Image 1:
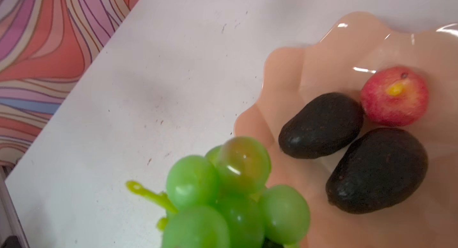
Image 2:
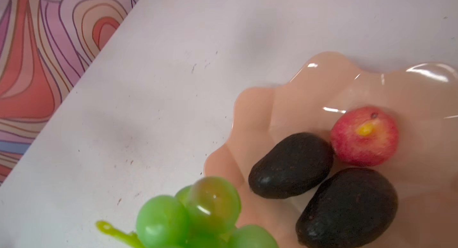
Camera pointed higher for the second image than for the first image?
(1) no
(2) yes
2
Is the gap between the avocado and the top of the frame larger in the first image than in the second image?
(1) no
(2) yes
1
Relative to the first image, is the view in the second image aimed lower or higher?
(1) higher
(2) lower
1
